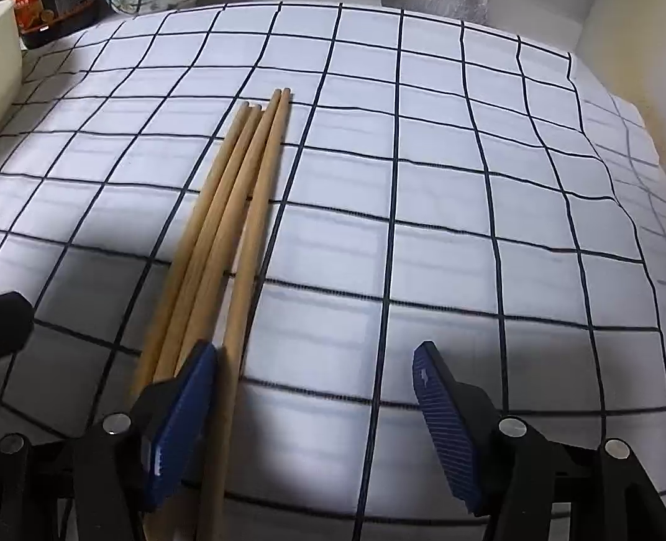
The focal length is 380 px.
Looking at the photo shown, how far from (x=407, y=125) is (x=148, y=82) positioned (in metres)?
0.172

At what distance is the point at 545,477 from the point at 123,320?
0.140m

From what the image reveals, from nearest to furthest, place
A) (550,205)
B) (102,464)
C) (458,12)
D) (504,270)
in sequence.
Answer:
(102,464)
(504,270)
(550,205)
(458,12)

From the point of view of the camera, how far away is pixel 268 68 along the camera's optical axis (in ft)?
0.735

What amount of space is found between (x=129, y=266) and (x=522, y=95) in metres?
0.265

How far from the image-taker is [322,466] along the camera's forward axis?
108mm

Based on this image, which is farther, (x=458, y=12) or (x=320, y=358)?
(x=458, y=12)

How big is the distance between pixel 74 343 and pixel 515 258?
0.184m

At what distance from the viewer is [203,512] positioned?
9.3 cm

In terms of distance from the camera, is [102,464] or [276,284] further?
[276,284]

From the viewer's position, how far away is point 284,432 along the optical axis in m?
0.112

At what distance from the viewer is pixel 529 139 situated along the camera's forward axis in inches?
7.99

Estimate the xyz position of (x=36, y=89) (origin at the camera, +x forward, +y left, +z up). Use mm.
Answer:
(216, 240, 148)

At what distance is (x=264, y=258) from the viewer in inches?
5.75

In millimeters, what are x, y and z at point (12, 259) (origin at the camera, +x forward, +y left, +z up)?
(136, 153, 4)

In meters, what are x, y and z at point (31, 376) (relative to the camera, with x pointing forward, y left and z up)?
(0.109, 0.115, -0.042)

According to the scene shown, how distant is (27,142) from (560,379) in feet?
1.041

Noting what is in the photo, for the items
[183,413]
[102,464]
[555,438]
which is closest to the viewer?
[102,464]

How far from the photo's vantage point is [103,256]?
0.141 m

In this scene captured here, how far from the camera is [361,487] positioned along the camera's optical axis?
0.343ft

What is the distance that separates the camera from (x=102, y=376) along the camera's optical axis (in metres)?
0.115

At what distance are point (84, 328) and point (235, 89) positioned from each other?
6.42 inches

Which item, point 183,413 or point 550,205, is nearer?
point 183,413
